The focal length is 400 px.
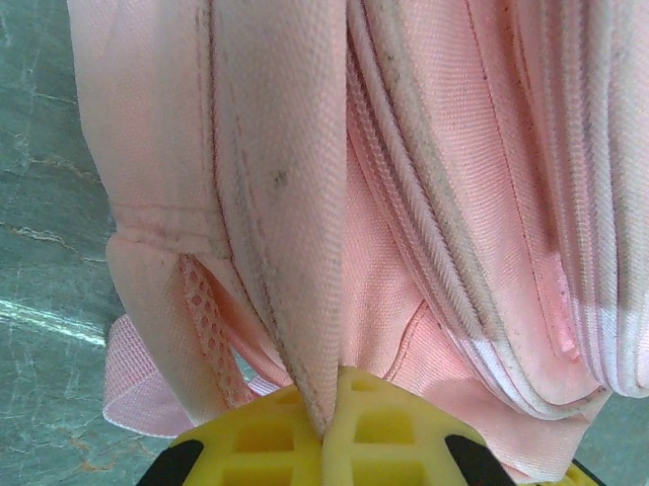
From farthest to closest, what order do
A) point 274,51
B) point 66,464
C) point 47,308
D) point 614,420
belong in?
point 614,420 > point 66,464 > point 47,308 > point 274,51

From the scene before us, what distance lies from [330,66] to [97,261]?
131 millimetres

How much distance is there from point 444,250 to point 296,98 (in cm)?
5.5

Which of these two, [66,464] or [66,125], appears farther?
[66,464]

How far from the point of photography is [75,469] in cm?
17.7

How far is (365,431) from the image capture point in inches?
2.83

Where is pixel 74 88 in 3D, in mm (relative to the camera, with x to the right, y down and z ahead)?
(-84, -53, 135)

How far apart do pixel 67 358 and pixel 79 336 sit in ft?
0.04

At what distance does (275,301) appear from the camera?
0.239 feet

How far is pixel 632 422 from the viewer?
1.566ft

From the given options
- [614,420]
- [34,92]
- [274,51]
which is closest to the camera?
[274,51]

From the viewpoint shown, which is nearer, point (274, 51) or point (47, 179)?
point (274, 51)

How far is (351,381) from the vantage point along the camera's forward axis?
3.30 inches

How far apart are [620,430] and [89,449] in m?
0.56

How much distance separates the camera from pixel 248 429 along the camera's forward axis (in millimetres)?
71

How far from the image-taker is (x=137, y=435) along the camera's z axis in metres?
0.18

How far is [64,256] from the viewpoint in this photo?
149mm

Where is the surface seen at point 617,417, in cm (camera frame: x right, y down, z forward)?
(33.9, 19.8, 45.1)

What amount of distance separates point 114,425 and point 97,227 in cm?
9.3

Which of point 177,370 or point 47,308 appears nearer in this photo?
point 177,370

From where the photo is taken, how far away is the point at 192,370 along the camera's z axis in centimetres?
9.8

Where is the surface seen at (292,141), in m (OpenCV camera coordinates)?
(-0.004, -0.017, 0.065)
